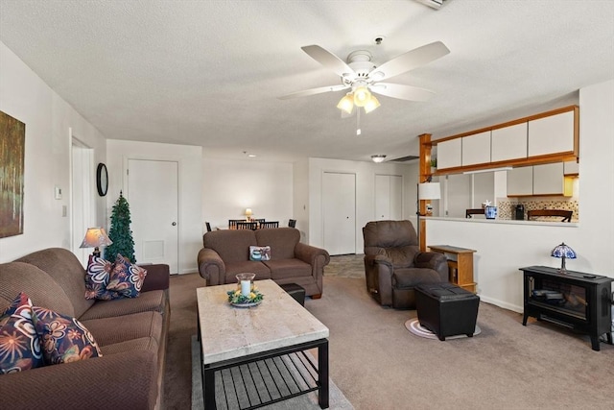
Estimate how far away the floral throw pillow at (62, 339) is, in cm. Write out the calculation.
Edges: (31, 307), (101, 356)
Actual size ~ 34.7 cm
Size in pixels = sqrt((101 - 31)**2 + (356 - 307)**2) = 85 px
Focal length ~ 290 px
Distance = focal length * actual size / size in pixels = 290 * 34.7 / 85 = 118.4 cm
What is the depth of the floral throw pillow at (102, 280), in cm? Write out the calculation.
Edges: (99, 256), (99, 300)
Actual size ~ 35.8 cm
Size in pixels = 300 - 256 = 44 px
Distance = focal length * actual size / size in pixels = 290 * 35.8 / 44 = 236.0 cm
